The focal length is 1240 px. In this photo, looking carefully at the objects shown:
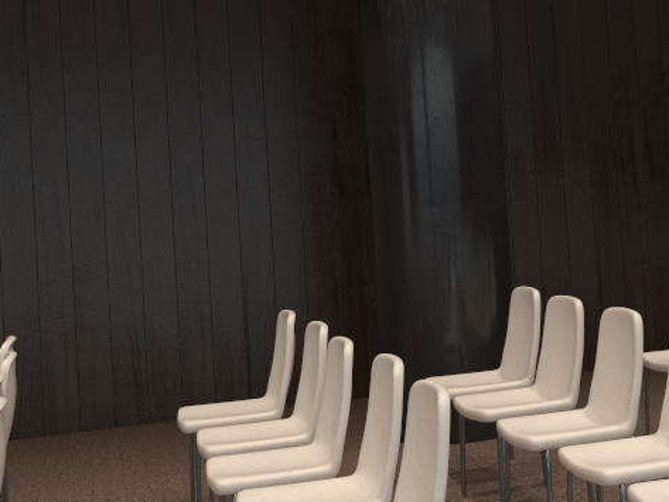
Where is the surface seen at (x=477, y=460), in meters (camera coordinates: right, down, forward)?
(0.75, 1.08, 6.55)

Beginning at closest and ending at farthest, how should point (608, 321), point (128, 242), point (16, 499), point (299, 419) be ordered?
point (608, 321) < point (299, 419) < point (16, 499) < point (128, 242)

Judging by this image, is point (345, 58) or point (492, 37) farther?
point (345, 58)

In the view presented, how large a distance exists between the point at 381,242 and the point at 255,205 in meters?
1.55

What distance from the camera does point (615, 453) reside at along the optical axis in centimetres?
446

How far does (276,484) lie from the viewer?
4533 mm

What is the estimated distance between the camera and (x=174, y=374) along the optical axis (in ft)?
27.5

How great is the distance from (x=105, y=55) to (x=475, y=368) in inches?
127

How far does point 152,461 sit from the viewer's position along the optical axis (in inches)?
284

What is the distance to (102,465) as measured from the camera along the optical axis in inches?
284

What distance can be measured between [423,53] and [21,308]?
10.3 ft

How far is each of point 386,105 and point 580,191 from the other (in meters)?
2.48

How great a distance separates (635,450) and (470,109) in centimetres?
287

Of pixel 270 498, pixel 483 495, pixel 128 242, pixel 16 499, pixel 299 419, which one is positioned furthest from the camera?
pixel 128 242

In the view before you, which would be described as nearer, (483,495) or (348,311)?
(483,495)

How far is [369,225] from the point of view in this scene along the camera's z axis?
8.60m

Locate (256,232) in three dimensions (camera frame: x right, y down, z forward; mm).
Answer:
(-513, -132, 8452)

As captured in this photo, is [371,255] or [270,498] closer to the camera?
[270,498]

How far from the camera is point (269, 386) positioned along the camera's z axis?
20.1 ft

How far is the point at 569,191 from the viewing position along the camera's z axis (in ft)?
29.2

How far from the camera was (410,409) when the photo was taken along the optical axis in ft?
12.3

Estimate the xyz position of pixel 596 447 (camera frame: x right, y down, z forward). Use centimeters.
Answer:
(95, 71, 452)

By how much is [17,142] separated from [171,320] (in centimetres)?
151
